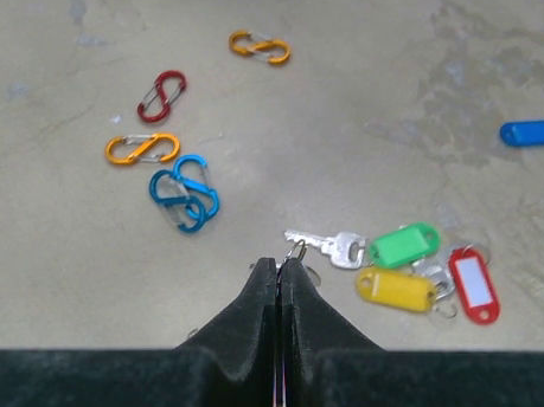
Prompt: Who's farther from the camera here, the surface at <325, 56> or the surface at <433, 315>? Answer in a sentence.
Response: The surface at <325, 56> is the more distant one.

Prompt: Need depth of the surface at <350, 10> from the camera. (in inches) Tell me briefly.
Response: About 15.9 inches.

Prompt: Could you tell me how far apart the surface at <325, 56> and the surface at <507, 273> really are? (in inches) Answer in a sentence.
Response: They're about 8.4 inches apart.

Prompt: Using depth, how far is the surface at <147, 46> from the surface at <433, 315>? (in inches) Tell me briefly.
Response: approx 11.7 inches

